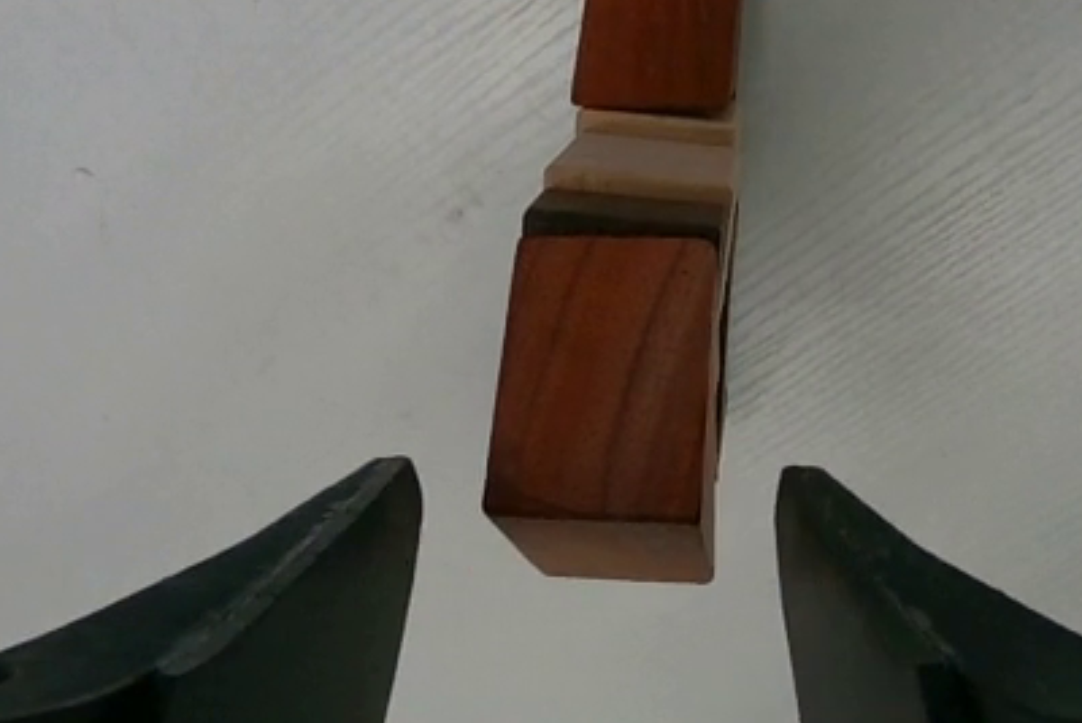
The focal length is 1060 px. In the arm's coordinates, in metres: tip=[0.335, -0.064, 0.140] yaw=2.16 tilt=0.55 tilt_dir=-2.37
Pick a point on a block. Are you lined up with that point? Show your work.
Block: at (661, 23)
Spot straight below the gripper: (597, 486)
Offset right in the picture ≈ 0.001 m
Offset up in the picture ≈ 0.061 m
Picture right, in the arm's axes = (cos(yaw), sin(yaw)) = (cos(2.16), sin(2.16)) = (-0.556, 0.831)
Picture up, in the arm's axes = (-sin(yaw), cos(yaw)) = (-0.831, -0.556)
Move = offset right × picture right + offset up × picture up = 0.001 × (-0.556, 0.831) + 0.061 × (-0.831, -0.556) = (-0.051, -0.033) m
Target = tip + move = (0.335, -0.064) + (-0.051, -0.033) = (0.284, -0.097) m
Length of the move = √((-0.051)² + (-0.033)²) = 0.061 m
Lined up (within 0.02 m)? 0.061 ≥ 0.02, so no
